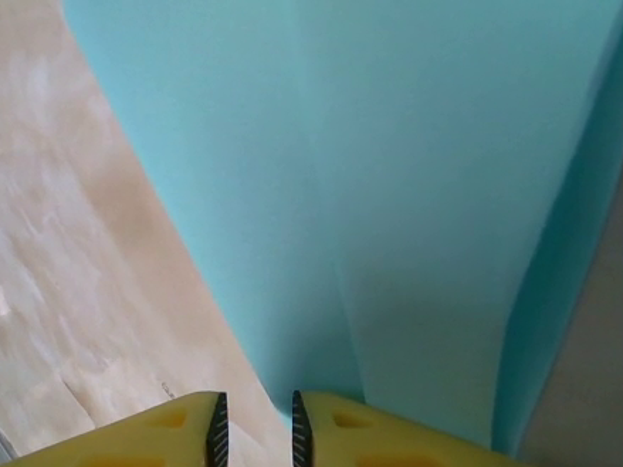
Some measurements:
- Relative to the gripper, is the creased turquoise-blue paper at x=348, y=58 on the left? Answer yes or no.
- No
- Self-check: in my camera frame, up or down to aim at the creased turquoise-blue paper at x=348, y=58?
- In the picture, up.
- From the tips of the fingers, how far forward along the approach axis is the creased turquoise-blue paper at x=348, y=58?
- Roughly 0.7 cm ahead of the tips.
